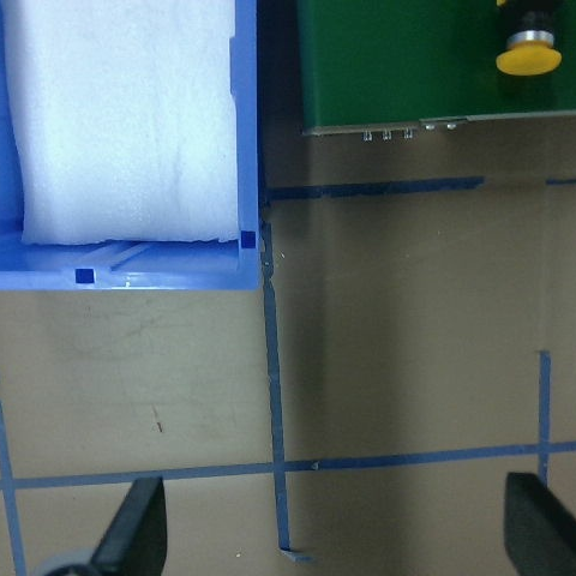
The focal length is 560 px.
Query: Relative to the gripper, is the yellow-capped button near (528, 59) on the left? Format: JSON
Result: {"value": false}
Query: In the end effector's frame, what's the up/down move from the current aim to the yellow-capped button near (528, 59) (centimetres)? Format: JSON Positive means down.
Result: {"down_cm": -18.2}
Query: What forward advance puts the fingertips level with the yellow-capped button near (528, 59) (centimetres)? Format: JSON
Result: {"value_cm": 21.9}
